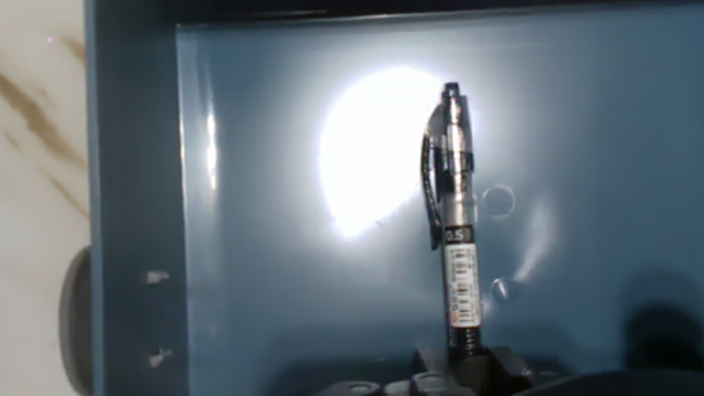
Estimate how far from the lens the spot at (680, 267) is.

9 in

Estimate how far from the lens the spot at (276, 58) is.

9 in

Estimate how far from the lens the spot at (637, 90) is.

9 in

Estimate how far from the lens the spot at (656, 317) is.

9 in

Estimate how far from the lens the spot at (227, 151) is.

9 in

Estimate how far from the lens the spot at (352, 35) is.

9 in

